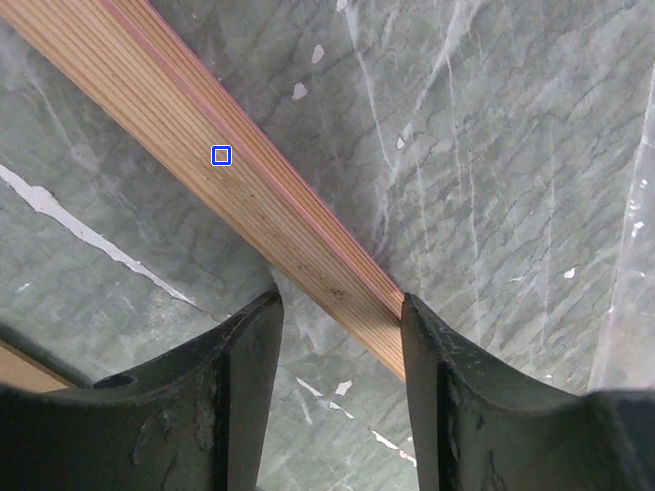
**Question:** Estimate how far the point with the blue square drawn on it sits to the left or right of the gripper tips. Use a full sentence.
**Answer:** To be in line with the point with the blue square drawn on it, the fingertips should slide 25 mm left.

